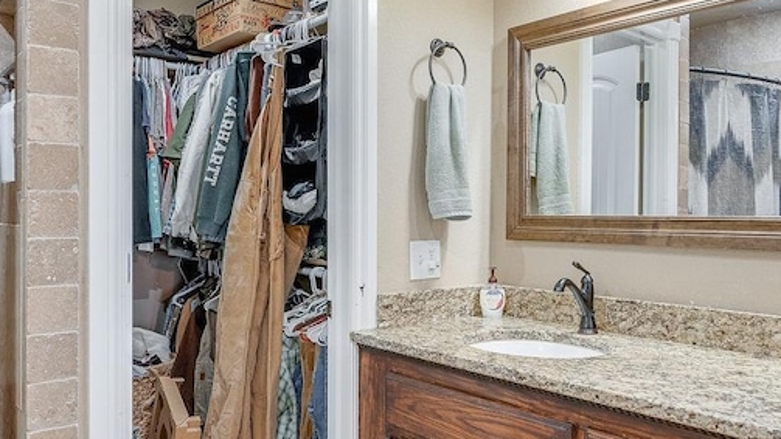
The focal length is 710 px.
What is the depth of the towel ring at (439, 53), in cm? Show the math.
Endpoints: (433, 39), (464, 85)
Actual size ≈ 18.4 cm
Size in pixels = √((464 - 433)² + (85 - 39)²) = 55 px
Depth = focal length × actual size / size in pixels = 710 × 18.4 / 55 = 237.5 cm
